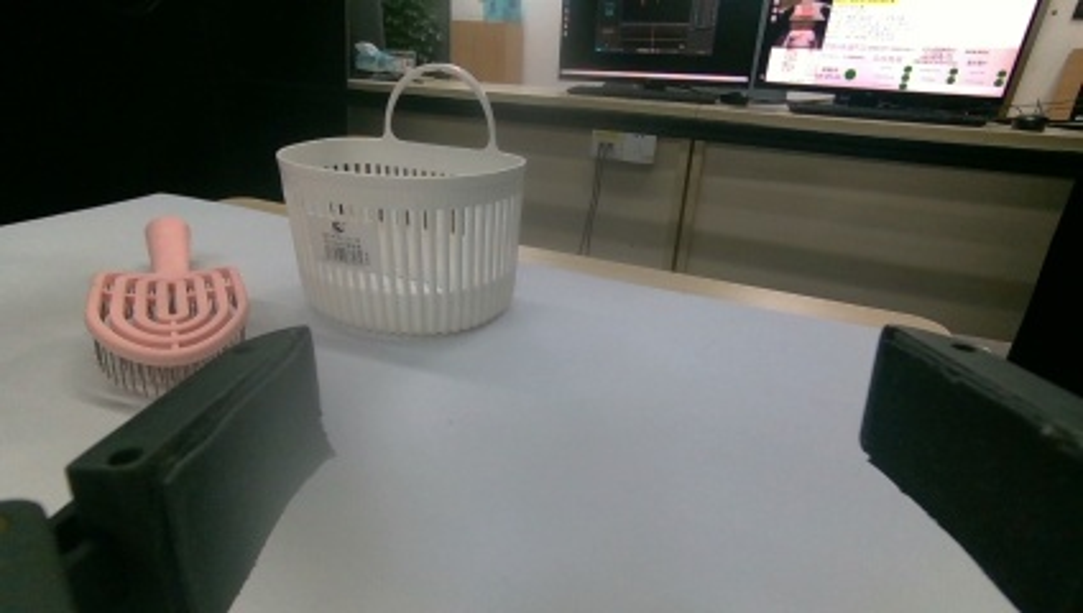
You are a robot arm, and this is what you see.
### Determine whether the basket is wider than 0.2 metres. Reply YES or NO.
NO

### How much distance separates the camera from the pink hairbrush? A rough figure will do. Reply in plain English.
Roughly 0.29 metres from the viewpoint.

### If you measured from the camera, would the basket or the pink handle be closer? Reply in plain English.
The basket is in front.

